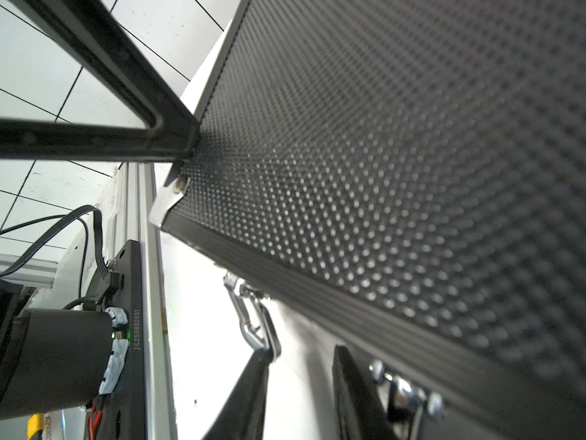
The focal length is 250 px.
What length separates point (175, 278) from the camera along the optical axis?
0.208 m

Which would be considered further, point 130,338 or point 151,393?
point 130,338

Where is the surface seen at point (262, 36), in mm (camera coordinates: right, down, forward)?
(-12, -70, 103)

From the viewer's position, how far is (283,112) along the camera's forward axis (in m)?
0.081

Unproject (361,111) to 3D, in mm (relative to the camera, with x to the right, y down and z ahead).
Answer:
(18, -27, 65)

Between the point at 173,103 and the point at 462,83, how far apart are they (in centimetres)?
9.5

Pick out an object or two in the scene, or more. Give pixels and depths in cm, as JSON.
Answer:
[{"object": "loose silver latch", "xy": [250, 323], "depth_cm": 11.0}]

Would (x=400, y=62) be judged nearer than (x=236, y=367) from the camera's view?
Yes

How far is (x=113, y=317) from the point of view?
7.72 inches

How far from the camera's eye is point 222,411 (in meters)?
0.064

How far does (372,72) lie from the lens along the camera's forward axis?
6.6cm

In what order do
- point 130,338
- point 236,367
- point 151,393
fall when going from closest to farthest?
point 236,367
point 151,393
point 130,338

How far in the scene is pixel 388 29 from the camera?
68mm

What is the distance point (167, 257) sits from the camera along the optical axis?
228 millimetres

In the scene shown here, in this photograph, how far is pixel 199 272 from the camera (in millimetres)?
187

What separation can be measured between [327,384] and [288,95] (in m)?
0.104
